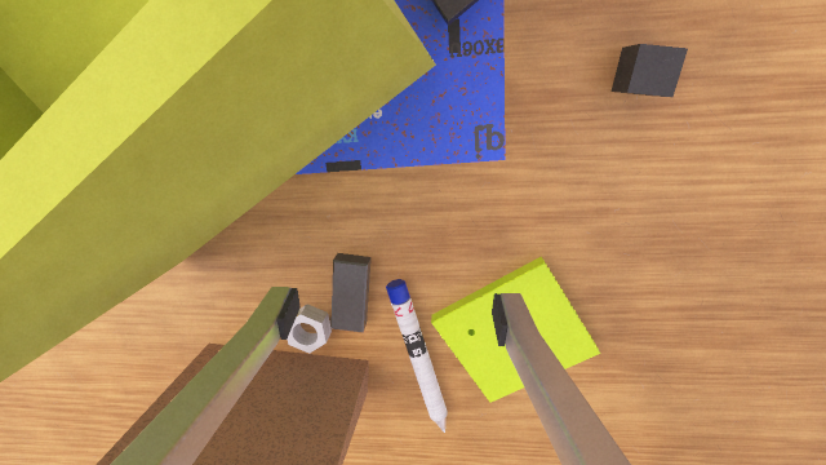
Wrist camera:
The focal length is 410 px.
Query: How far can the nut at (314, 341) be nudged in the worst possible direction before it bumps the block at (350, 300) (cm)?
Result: 0.5
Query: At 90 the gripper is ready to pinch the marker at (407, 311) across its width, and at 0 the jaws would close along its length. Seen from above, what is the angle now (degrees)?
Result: 73
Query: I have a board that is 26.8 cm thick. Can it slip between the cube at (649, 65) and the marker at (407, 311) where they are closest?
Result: No
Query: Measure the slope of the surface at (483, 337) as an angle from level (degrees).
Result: 0
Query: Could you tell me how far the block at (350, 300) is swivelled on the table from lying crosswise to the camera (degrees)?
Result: 84
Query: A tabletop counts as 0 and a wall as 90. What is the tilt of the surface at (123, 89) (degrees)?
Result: 0
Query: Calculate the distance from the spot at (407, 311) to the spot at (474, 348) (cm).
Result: 5.0
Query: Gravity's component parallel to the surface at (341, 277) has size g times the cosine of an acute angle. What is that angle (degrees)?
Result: 90
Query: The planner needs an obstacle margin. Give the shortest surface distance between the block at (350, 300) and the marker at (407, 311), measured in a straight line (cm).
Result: 1.1
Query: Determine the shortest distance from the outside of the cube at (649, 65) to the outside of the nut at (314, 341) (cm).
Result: 21.3
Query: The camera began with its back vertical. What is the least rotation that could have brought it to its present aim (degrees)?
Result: 69
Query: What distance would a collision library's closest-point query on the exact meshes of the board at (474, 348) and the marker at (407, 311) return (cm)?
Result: 0.9
